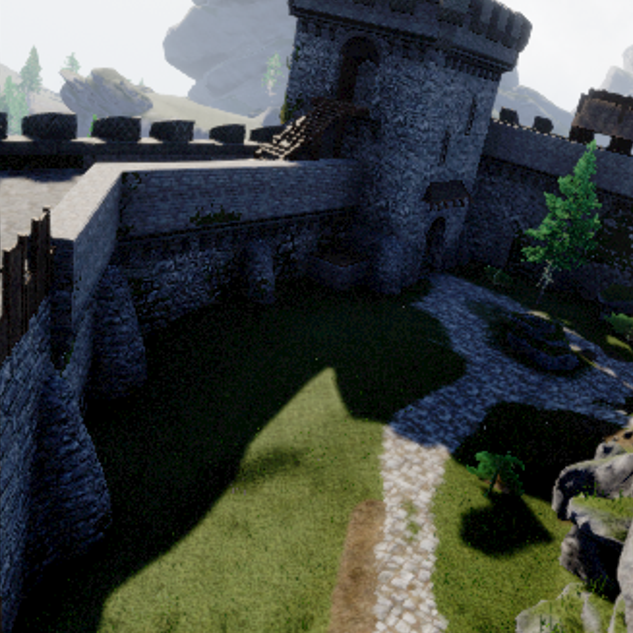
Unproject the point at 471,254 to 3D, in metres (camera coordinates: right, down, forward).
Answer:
(12.72, -5.08, 48.65)

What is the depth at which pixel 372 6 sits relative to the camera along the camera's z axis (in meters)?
33.4

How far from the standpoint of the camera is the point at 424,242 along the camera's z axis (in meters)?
39.1

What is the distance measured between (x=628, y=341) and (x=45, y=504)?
103 feet

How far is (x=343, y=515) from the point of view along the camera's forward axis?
63.9 ft

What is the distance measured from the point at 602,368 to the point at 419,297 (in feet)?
37.2

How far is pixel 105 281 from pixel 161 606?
41.3ft

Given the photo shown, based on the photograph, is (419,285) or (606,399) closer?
(606,399)

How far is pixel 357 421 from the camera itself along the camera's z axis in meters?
23.3

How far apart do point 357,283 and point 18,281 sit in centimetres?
2479

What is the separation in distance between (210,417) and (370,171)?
1866 centimetres

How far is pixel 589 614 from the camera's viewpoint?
568 inches

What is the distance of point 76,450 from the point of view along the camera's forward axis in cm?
1806

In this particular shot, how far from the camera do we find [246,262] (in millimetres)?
31491

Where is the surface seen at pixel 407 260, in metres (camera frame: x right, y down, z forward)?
(5.83, -3.53, 37.89)

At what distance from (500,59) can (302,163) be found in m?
15.5

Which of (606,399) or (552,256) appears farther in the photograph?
(552,256)

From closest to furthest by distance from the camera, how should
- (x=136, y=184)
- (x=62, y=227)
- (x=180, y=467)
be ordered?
(x=62, y=227), (x=180, y=467), (x=136, y=184)

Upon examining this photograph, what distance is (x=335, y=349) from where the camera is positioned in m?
28.5

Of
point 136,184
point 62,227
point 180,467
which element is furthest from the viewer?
point 136,184

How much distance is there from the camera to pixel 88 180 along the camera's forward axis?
21.6m

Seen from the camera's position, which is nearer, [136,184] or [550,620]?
[550,620]

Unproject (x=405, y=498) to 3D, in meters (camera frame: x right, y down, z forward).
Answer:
(2.90, 5.67, 19.36)
